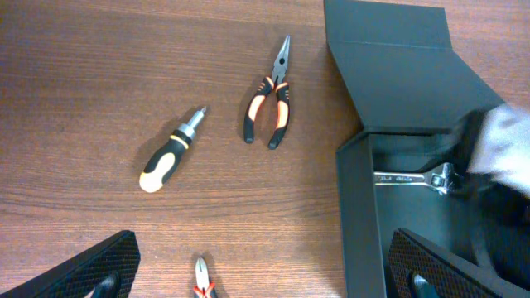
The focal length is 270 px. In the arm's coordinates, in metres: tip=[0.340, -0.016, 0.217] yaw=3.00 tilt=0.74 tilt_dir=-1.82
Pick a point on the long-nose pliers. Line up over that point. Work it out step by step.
Long-nose pliers: pixel (273, 81)
Where the gripper would land: (243, 231)
Offset right in the image ≈ 0.032 m
Offset up in the image ≈ 0.187 m
Image right, in the arm's axes = (cos(yaw), sin(yaw)) = (cos(3.00), sin(3.00)) = (-0.990, 0.141)
Image up, in the arm's axes = (-sin(yaw), cos(yaw)) = (-0.141, -0.990)
Move = offset right × image right + offset up × image up = 0.032 × (-0.990, 0.141) + 0.187 × (-0.141, -0.990) = (-0.058, -0.181) m
Goal = tip + move = (0.340, -0.016) + (-0.058, -0.181) = (0.282, -0.197) m
Length of the move = √((-0.058)² + (-0.181)²) = 0.190 m
Already lined up (within 0.02 m)? 0.190 ≥ 0.02, so no
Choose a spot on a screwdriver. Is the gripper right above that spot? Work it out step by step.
Screwdriver: pixel (162, 164)
Where the gripper would land: (243, 231)
Offset right in the image ≈ -0.092 m
Offset up in the image ≈ 0.070 m
Image right, in the arm's axes = (cos(yaw), sin(yaw)) = (cos(3.00), sin(3.00)) = (-0.990, 0.141)
Image up, in the arm's axes = (-sin(yaw), cos(yaw)) = (-0.141, -0.990)
Move = offset right × image right + offset up × image up = -0.092 × (-0.990, 0.141) + 0.070 × (-0.141, -0.990) = (0.081, -0.082) m
Goal = tip + move = (0.340, -0.016) + (0.081, -0.082) = (0.421, -0.098) m
Length of the move = √(0.081² + (-0.082)²) = 0.115 m
Lined up (within 0.02 m)? 0.115 ≥ 0.02, so no
